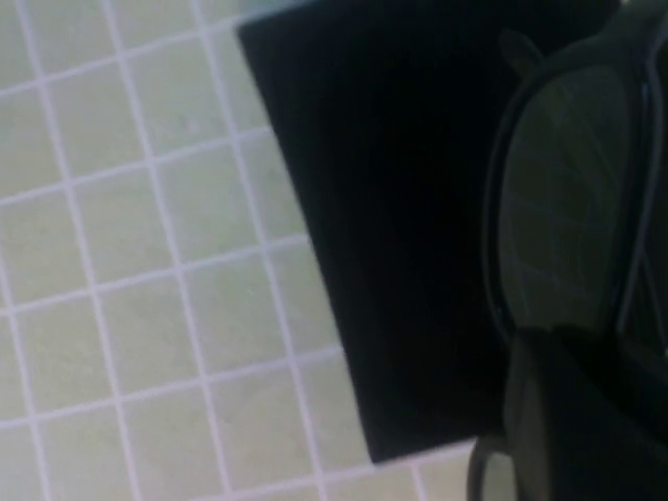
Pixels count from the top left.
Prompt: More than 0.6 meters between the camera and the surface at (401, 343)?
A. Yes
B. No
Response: B. No

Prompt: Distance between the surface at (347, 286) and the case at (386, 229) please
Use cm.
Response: 3.0 centimeters

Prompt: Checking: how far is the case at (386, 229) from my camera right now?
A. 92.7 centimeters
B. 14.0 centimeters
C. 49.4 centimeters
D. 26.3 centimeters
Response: D. 26.3 centimeters

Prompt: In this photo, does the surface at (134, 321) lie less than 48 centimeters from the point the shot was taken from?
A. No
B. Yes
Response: B. Yes

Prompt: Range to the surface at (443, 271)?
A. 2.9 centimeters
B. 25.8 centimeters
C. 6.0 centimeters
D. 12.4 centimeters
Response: B. 25.8 centimeters

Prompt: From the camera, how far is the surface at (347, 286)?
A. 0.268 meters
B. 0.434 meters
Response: A. 0.268 meters

